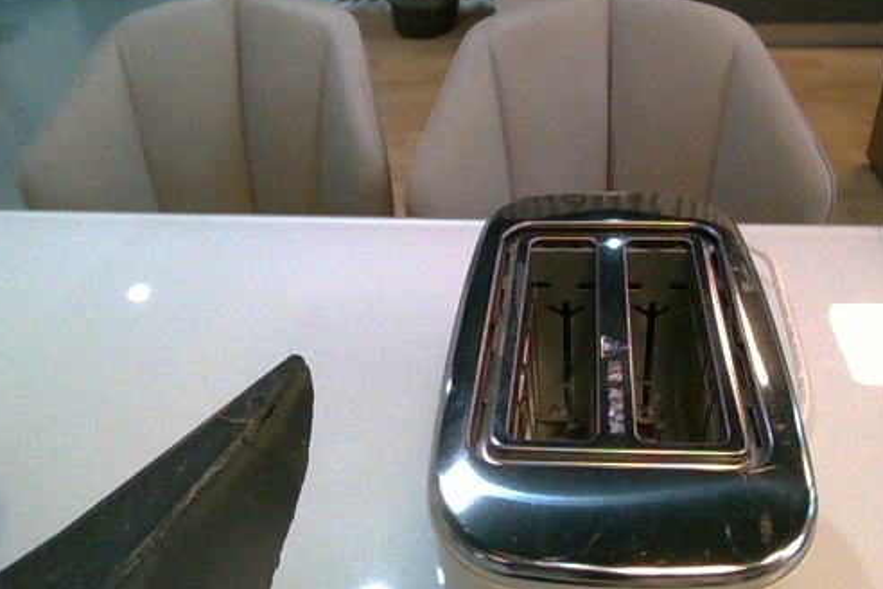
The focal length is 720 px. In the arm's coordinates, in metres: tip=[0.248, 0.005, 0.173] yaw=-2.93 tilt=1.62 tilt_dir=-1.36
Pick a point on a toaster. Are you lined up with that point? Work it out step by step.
Toaster: pixel (618, 507)
Going straight down, the gripper lands: below the image
Gap right in the image ≈ 0.014 m
Gap up in the image ≈ 0.104 m
Image right, in the arm's axes = (cos(yaw), sin(yaw)) = (cos(-2.93), sin(-2.93)) = (-0.978, -0.210)
Image up, in the arm's axes = (-sin(yaw), cos(yaw)) = (0.210, -0.978)
Move = gap right × image right + gap up × image up = 0.014 × (-0.978, -0.210) + 0.104 × (0.210, -0.978) = (0.008, -0.105) m
Goal = tip + move = (0.248, 0.005) + (0.008, -0.105) = (0.256, -0.100) m
Length of the move = √(0.008² + (-0.105)²) = 0.105 m
Lined up (within 0.02 m)? 0.105 ≥ 0.02, so no
